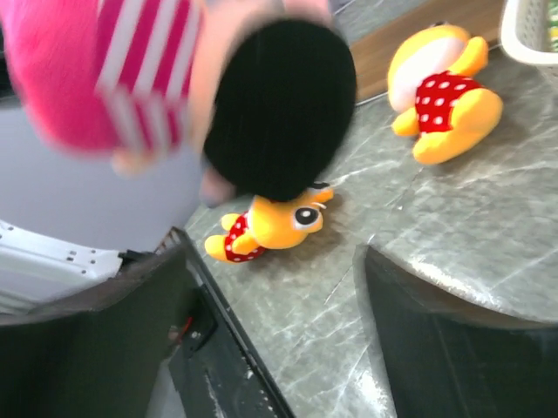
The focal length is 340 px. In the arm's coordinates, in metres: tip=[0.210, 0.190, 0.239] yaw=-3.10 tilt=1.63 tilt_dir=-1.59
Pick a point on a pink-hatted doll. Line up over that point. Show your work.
Pink-hatted doll: pixel (120, 80)
Where the gripper would land: (474, 381)
Offset right in the picture ≈ -0.009 m
Offset up in the picture ≈ 0.045 m
Picture right, in the arm's axes = (cos(yaw), sin(yaw)) = (cos(-3.10), sin(-3.10)) = (-0.999, -0.042)
Picture up, in the arm's axes = (-sin(yaw), cos(yaw)) = (0.042, -0.999)
Move = offset right × picture right + offset up × picture up = -0.009 × (-0.999, -0.042) + 0.045 × (0.042, -0.999) = (0.011, -0.045) m
Goal = tip + move = (0.210, 0.190) + (0.011, -0.045) = (0.221, 0.145) m
Distance to move = √(0.011² + (-0.045)²) = 0.046 m
Lined up to begin with (within 0.02 m)? 0.046 ≥ 0.02, so no
